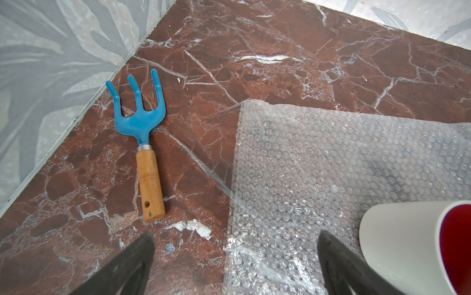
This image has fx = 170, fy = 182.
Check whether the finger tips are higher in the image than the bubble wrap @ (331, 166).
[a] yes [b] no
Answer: b
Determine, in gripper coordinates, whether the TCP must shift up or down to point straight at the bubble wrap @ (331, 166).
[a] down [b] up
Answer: a
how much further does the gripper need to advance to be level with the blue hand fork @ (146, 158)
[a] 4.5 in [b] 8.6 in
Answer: a
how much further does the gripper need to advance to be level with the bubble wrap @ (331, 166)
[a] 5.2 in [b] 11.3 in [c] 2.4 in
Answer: a
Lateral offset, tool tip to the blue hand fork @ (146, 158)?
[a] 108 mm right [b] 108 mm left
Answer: b
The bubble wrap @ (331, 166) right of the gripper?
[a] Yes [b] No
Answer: a
